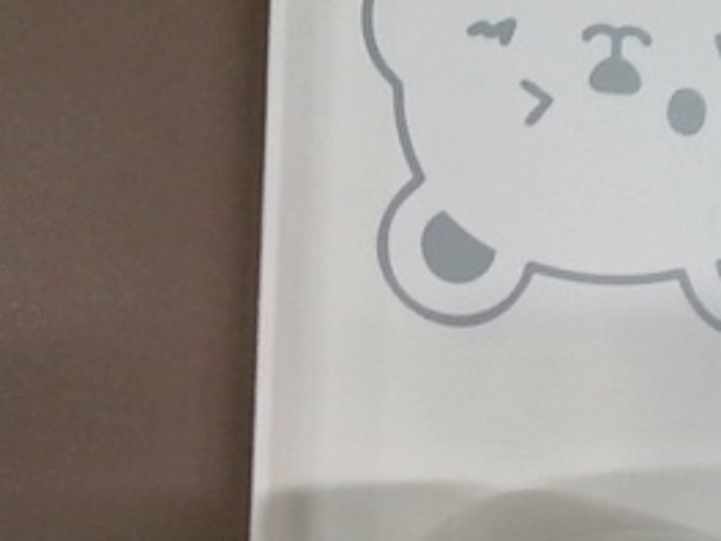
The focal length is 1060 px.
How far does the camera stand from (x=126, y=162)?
21.7 centimetres

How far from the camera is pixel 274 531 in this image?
8.21 inches

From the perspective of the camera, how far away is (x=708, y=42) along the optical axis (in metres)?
0.221

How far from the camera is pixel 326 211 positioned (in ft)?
0.704

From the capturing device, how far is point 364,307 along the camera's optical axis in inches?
8.42

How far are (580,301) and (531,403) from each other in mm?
23

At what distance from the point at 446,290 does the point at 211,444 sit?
0.057 m

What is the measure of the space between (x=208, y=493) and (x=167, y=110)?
7.7 cm

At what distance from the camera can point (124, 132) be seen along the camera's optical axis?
21.7cm

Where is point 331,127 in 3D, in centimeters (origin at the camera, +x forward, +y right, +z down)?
(21.6, -0.5, -2.8)

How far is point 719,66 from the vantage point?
0.723ft

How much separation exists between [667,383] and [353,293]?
0.223ft

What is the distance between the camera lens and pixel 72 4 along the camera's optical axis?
0.219 metres

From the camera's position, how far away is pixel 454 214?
0.216 metres

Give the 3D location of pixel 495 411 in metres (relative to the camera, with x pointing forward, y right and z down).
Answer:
(0.214, 0.028, 0.029)

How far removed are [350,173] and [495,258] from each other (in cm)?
3.4

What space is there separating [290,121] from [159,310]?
4.6 centimetres

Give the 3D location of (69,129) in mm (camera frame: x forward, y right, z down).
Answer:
(217, -58, -28)
